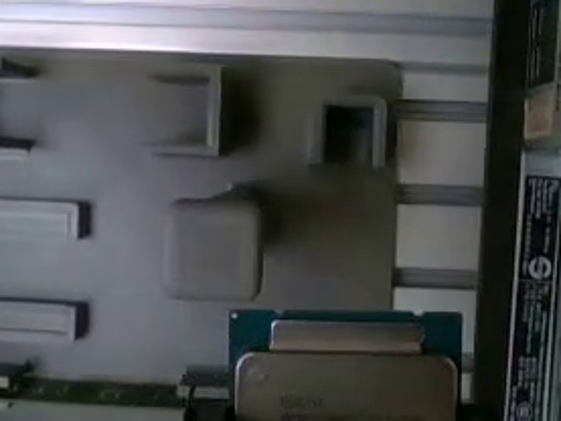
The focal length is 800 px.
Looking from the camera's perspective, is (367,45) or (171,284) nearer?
(171,284)

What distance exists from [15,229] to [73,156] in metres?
0.043

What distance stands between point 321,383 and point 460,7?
0.854ft

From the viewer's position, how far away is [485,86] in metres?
0.371

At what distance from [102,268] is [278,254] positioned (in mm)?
83

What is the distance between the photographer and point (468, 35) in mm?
370

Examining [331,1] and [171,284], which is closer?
[171,284]

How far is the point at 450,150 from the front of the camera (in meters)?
0.374

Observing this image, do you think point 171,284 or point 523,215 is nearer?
point 171,284

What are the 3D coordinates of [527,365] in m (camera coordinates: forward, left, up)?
(0.357, -0.110, -0.069)

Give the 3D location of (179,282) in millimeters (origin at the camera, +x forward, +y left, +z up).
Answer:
(236, 30, -21)

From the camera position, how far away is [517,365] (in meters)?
0.358

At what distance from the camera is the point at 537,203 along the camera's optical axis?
1.159 ft

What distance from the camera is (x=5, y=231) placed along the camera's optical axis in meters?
0.366

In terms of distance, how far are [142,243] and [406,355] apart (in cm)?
23.4

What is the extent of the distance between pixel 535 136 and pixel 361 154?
75mm

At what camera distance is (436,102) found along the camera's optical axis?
373 mm

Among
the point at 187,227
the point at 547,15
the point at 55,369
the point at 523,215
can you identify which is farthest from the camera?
the point at 55,369

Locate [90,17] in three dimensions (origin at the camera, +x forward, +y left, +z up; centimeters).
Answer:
(37.4, 8.9, 9.1)

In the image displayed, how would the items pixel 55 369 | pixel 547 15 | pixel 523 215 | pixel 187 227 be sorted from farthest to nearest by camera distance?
1. pixel 55 369
2. pixel 523 215
3. pixel 547 15
4. pixel 187 227

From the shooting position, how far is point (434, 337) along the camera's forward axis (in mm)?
163

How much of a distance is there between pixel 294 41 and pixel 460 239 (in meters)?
0.121

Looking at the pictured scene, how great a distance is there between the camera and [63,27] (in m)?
0.374
